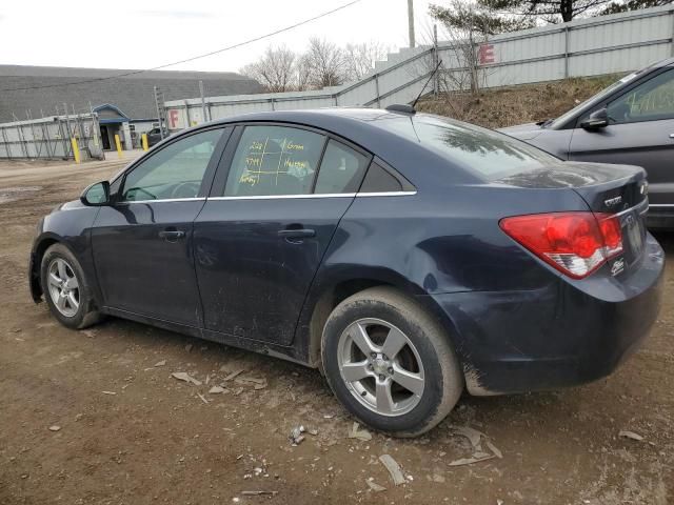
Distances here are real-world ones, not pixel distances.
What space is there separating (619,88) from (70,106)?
56.0 metres

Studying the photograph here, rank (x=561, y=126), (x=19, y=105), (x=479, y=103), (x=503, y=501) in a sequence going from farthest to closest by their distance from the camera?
(x=19, y=105), (x=479, y=103), (x=561, y=126), (x=503, y=501)

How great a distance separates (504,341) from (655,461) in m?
0.88

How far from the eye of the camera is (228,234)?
3092 mm

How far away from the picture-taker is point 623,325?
2.30 m

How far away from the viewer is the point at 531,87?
15.9 meters

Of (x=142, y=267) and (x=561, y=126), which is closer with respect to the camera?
(x=142, y=267)

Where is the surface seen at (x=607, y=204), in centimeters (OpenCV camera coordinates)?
(114, -20, 236)

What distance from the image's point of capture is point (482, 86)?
1695 centimetres

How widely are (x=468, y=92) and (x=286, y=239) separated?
15022 millimetres

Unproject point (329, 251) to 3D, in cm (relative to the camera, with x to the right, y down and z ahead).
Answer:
(-4, 0, 270)

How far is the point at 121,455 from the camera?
272 cm

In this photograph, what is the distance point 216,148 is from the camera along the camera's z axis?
3383 mm

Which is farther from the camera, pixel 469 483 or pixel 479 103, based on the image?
pixel 479 103

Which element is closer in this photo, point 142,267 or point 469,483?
point 469,483

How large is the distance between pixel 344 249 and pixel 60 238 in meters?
2.61

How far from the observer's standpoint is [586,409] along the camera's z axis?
9.41 ft

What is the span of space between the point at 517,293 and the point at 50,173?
25385mm

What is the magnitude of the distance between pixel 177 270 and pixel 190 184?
1.80 ft

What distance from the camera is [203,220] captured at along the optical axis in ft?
10.6

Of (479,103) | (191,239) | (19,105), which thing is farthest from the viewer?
(19,105)

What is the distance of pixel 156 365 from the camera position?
12.1ft

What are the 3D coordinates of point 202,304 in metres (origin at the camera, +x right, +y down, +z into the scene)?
(-0.80, 0.31, 3.33)
